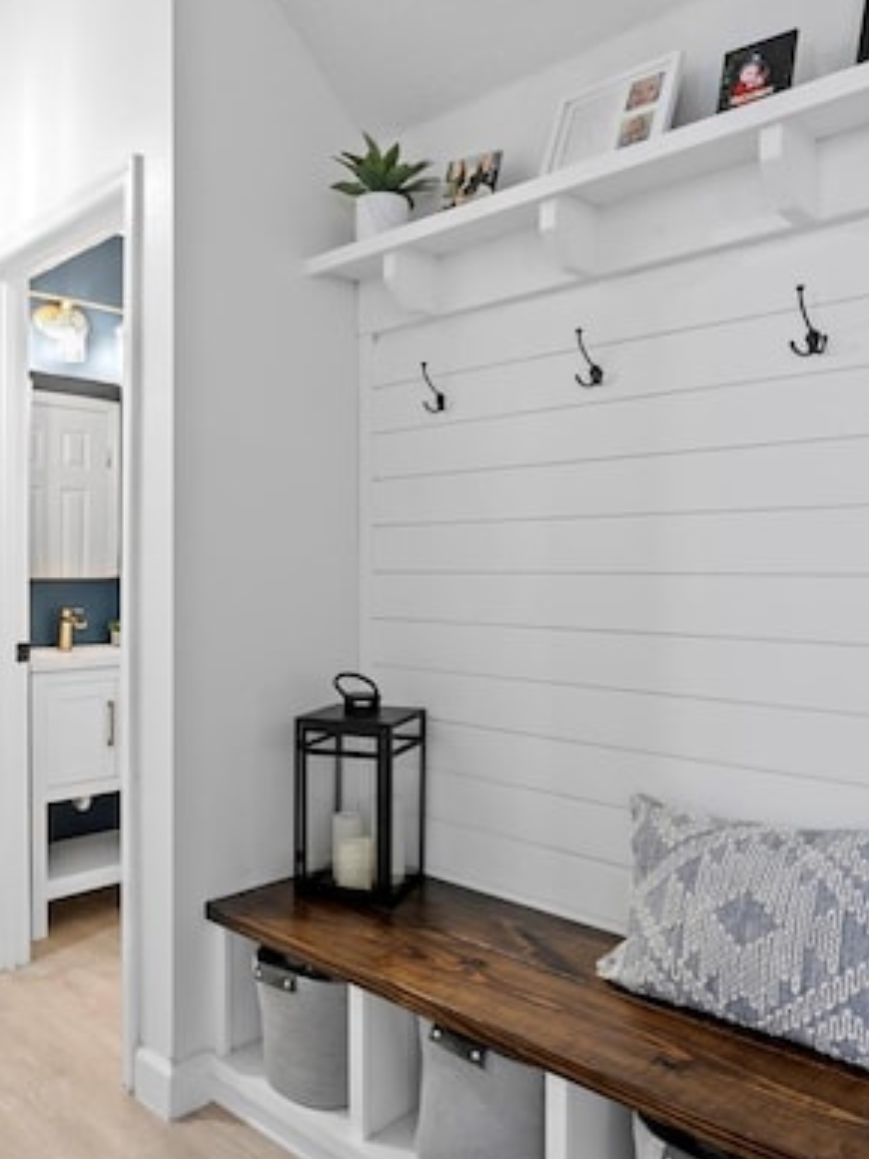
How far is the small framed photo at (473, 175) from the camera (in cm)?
227.7
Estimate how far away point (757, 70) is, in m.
1.80
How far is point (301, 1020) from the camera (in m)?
2.03
